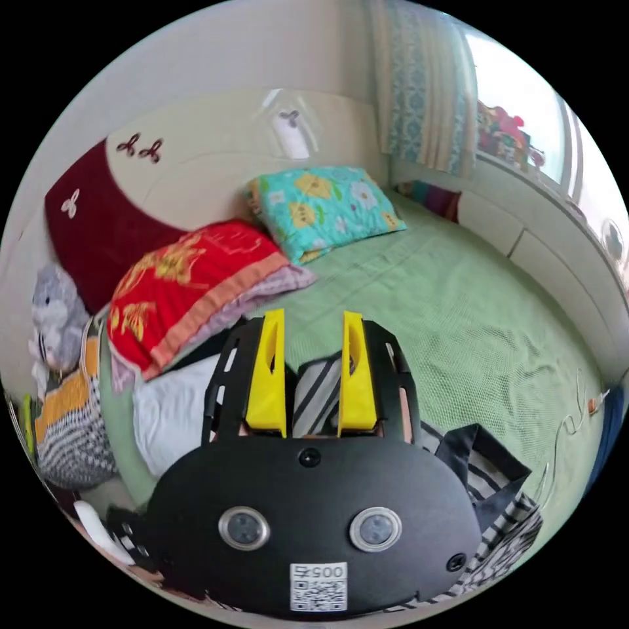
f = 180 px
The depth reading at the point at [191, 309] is 34.9 cm.
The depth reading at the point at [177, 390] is 25.1 cm.
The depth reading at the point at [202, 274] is 35.4 cm.
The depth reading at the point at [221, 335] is 33.5 cm.
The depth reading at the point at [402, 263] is 50.2 cm.
